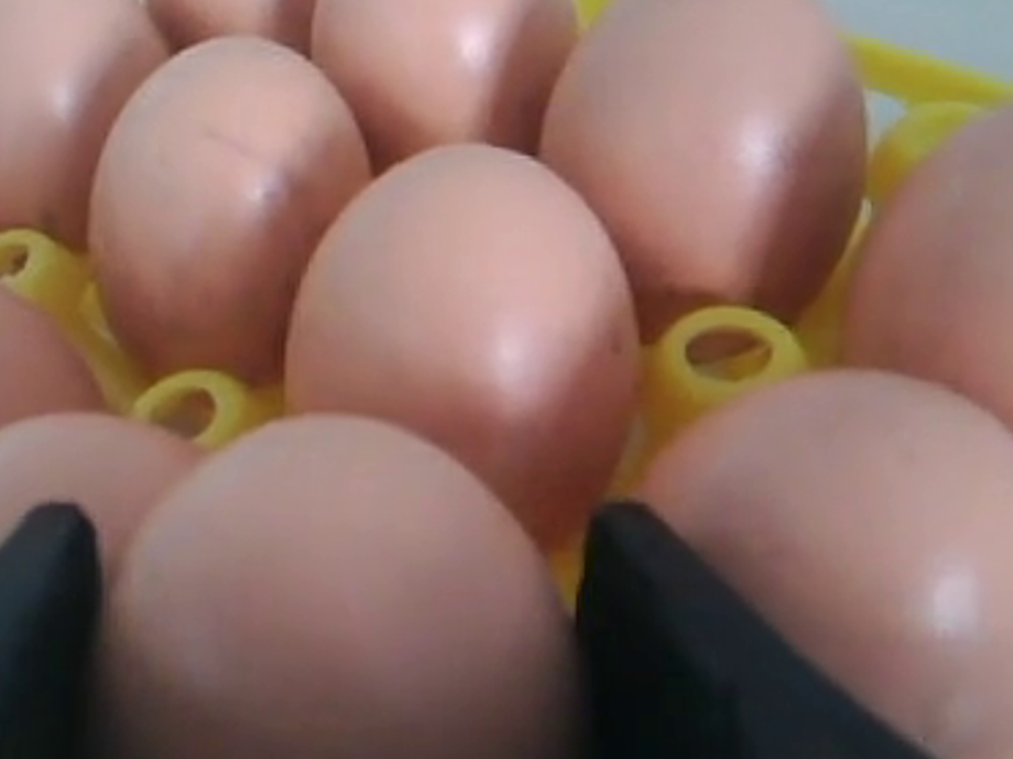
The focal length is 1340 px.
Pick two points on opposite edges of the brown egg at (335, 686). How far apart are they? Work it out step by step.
Actual size ≈ 3.6 cm
Edge pixels: (99, 686), (577, 686)
Apparent size = 577 - 99 = 478 px
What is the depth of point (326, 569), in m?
0.10
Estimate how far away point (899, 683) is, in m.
0.12
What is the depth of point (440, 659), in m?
0.09
